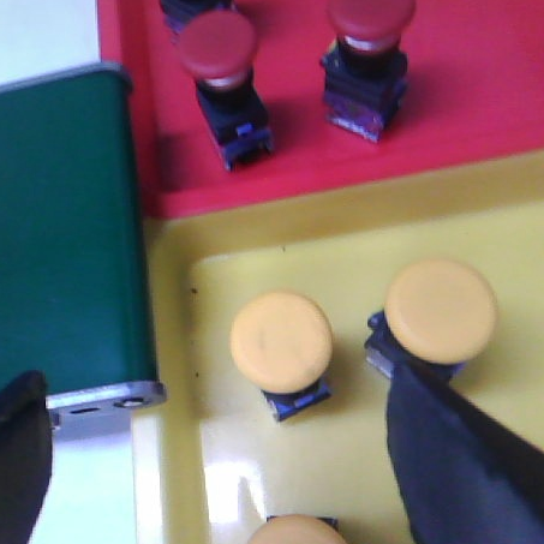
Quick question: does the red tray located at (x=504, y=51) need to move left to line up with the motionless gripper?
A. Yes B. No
A. Yes

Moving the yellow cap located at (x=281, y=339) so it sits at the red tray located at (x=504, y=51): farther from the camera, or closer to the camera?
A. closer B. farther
B. farther

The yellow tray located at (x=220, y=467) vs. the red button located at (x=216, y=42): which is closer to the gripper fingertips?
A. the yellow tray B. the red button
A. the yellow tray

